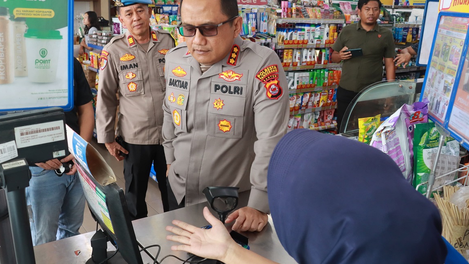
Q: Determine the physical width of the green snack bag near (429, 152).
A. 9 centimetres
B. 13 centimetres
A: B.
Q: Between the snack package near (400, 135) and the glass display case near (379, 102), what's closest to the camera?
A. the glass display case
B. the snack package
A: B.
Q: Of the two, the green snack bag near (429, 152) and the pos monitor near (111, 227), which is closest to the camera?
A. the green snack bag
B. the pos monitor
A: B.
